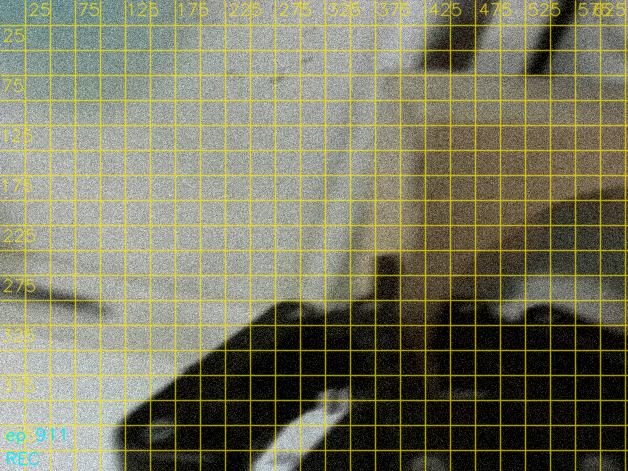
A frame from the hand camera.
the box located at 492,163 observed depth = 11.1 centimetres
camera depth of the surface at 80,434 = 29.3 centimetres
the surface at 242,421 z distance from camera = 9.5 centimetres
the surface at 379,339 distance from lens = 10.6 centimetres
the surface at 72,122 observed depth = 19.7 centimetres
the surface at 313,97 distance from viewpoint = 19.6 centimetres
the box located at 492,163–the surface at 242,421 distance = 7.8 centimetres
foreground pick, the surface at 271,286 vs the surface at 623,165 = the surface at 623,165
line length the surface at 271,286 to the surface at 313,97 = 9.7 centimetres
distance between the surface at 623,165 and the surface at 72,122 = 19.4 centimetres
